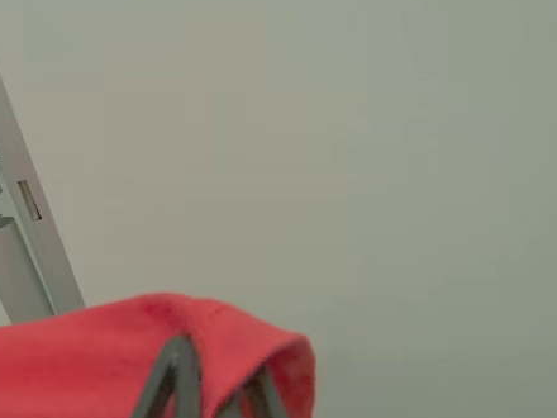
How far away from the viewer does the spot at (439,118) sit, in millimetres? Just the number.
475
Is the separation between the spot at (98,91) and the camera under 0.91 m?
yes
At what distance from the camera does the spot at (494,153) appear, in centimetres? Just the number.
48.6
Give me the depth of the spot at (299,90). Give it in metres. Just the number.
0.463
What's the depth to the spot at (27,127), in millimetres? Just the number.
465
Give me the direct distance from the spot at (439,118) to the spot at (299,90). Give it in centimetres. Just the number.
10.1
